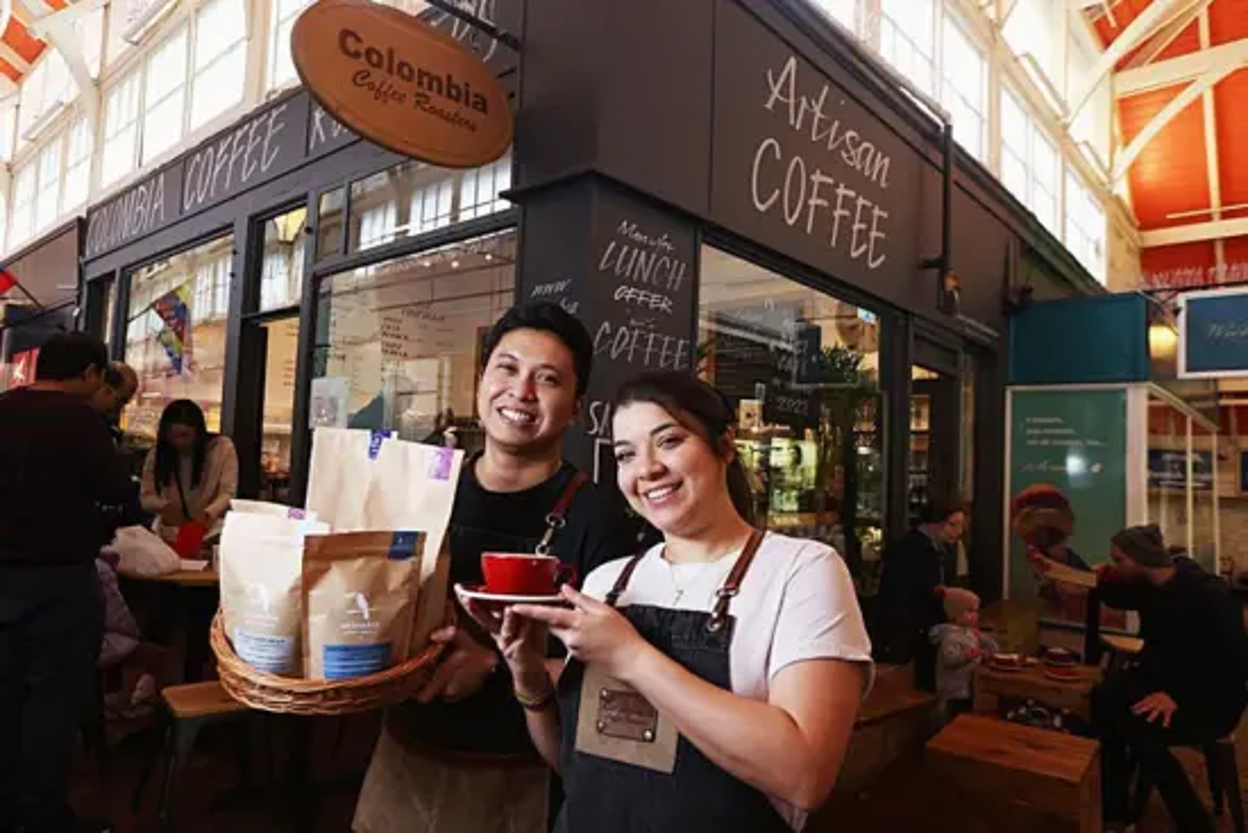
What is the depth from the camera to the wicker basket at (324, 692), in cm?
113.8
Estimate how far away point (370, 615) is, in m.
1.15
